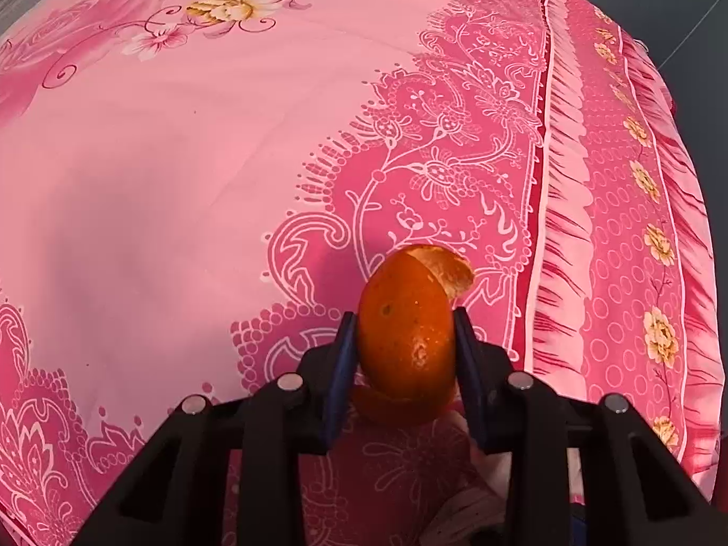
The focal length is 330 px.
Measured point to point, the orange at (404, 330) and the pink floral cover at (266, 98) are 15.9 centimeters apart.
A gripper closing on the orange at (404, 330) needs an opening of about 3.3 centimeters.
The pink floral cover has a depth from the camera of 17.3 centimeters.
